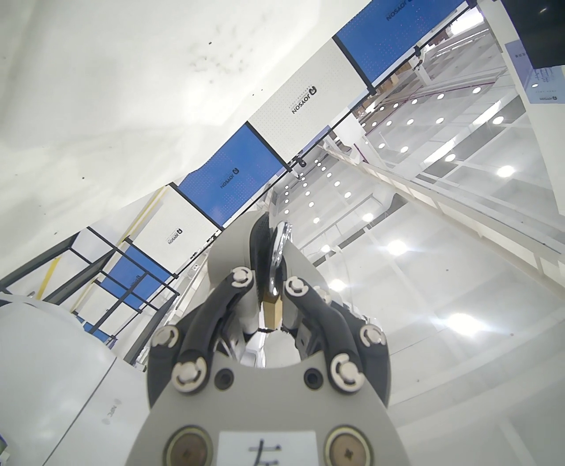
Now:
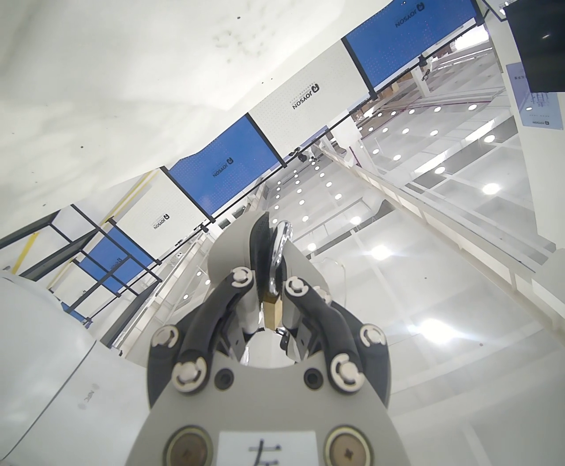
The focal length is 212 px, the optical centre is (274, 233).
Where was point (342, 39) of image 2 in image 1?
[333, 38]
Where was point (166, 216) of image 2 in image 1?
[179, 231]
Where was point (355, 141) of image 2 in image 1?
[359, 138]
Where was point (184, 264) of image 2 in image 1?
[201, 276]
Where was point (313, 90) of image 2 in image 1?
[311, 92]
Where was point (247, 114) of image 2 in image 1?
[247, 123]
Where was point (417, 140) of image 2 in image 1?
[423, 130]
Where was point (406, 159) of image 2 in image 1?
[414, 150]
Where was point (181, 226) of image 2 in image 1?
[194, 238]
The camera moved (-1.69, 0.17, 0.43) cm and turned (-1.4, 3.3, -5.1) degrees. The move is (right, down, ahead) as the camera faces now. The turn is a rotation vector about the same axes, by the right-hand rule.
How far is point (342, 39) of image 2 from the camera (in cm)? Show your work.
In image 1: (333, 38)
Lens distortion: too large to triangulate
Estimated depth ≈ 226.2 cm
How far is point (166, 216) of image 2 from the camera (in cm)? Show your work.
In image 1: (179, 231)
Lens distortion: small
Corrected for the turn = (179, 231) rotated by (1.4, -3.3, 5.1) degrees = (165, 216)
Parallax in x = 165 - 166 = -1 px, too small to triangulate
Estimated depth ≈ 355.3 cm
